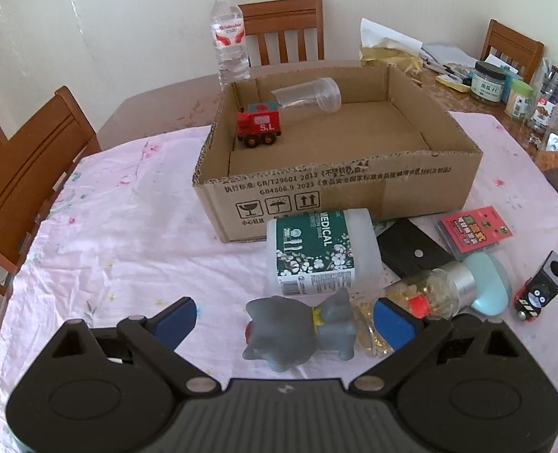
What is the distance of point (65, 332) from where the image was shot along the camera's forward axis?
0.071 metres

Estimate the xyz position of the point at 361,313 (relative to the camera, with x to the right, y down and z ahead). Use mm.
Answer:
(51, 54, 168)

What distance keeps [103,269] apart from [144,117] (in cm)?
37.7

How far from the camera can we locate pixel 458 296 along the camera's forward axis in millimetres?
165

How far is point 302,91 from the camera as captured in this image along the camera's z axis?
349 millimetres

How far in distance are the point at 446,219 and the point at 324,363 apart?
0.176 meters

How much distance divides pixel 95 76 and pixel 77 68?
125 mm

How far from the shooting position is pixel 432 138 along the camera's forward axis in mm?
290

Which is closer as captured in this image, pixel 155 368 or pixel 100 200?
pixel 155 368

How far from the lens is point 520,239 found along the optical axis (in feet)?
0.733

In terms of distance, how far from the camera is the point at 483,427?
0.035m

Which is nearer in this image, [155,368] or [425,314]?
[155,368]

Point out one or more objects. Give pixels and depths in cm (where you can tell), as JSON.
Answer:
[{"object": "red toy train", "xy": [259, 126], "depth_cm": 32.2}, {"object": "glitter jar", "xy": [437, 293], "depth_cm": 16.5}, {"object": "grey toy animal", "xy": [300, 331], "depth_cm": 16.9}, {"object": "teal disc", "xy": [489, 282], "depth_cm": 18.2}, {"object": "black toy engine", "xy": [539, 289]}, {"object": "black block", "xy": [411, 249], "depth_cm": 23.0}]

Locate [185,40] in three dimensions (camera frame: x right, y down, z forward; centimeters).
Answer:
(-42.1, -83.8, 103.6)

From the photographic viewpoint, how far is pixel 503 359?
5.4 cm

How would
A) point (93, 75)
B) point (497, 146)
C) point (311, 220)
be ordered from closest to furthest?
1. point (311, 220)
2. point (497, 146)
3. point (93, 75)

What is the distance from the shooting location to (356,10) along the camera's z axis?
974 mm

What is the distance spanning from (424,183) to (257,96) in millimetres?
278
